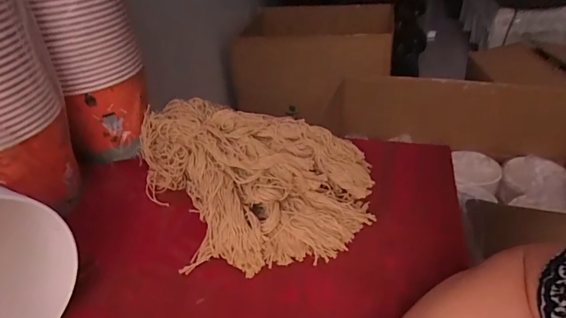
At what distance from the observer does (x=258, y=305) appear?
0.382 meters

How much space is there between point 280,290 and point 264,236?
68 millimetres

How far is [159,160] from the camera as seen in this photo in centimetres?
53.5

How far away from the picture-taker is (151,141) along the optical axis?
0.561 m

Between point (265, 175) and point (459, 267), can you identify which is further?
point (265, 175)

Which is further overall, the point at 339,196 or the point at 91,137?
the point at 91,137

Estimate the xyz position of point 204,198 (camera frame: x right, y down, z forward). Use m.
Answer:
(-0.098, 0.049, 0.478)

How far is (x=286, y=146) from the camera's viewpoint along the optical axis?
52.7cm

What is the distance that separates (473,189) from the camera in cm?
104.7

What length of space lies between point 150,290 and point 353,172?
29.5 centimetres

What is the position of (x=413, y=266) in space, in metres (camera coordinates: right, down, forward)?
(0.141, 0.116, 0.411)

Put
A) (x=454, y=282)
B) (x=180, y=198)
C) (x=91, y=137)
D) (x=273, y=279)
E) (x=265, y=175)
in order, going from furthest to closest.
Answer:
1. (x=91, y=137)
2. (x=180, y=198)
3. (x=265, y=175)
4. (x=273, y=279)
5. (x=454, y=282)

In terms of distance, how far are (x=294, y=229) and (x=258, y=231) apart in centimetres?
4.3

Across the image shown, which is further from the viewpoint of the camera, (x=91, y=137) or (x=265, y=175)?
(x=91, y=137)

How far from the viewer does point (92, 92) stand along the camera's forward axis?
1.812 ft

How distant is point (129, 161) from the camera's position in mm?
625

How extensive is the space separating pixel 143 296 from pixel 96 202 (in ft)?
0.640

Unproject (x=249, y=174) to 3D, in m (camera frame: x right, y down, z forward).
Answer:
(-0.043, 0.020, 0.484)

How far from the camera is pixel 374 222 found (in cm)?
46.7

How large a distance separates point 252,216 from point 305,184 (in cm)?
8.4

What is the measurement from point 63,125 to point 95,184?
112 millimetres

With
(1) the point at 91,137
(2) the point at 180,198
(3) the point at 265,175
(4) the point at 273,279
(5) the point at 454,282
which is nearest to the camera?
(5) the point at 454,282

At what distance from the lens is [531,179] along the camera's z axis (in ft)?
3.271
